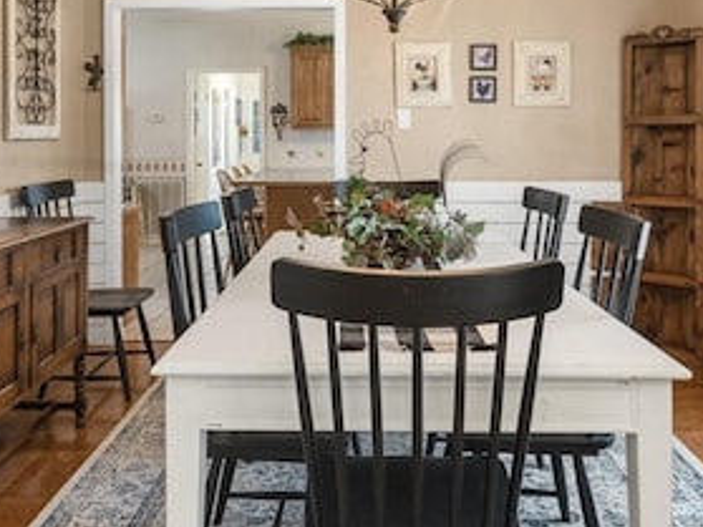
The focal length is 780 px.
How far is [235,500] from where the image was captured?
2.90m

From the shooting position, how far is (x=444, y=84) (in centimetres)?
474

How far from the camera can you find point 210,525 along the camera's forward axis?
2.66m

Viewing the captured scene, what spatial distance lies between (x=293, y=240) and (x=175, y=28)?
6.28m

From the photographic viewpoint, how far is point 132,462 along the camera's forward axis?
316cm

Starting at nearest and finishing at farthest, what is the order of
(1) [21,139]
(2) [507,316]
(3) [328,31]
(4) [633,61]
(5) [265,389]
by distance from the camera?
1. (2) [507,316]
2. (5) [265,389]
3. (1) [21,139]
4. (4) [633,61]
5. (3) [328,31]

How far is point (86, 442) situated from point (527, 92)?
3132 mm

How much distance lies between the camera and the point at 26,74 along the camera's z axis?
3835 mm

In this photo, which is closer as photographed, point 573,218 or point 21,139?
point 21,139

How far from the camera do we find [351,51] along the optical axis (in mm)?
4718

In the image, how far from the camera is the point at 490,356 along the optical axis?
5.62 ft

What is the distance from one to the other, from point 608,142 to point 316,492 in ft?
12.3

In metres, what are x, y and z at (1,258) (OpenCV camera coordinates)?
(-1.17, -0.03, 2.64)

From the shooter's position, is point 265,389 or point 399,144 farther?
point 399,144

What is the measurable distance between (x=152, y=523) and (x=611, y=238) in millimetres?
1724

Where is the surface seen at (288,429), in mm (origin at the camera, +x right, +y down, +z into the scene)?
(-131, 335, 1680)

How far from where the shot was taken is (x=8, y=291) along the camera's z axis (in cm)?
269

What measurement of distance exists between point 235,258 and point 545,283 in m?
1.88

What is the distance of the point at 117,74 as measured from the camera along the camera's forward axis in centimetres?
474

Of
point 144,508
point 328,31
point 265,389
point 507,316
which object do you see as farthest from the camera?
point 328,31

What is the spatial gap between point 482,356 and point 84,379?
2380 millimetres

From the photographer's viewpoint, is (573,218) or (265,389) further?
(573,218)

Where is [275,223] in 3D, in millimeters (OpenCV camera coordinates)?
(-615, -347, 6368)
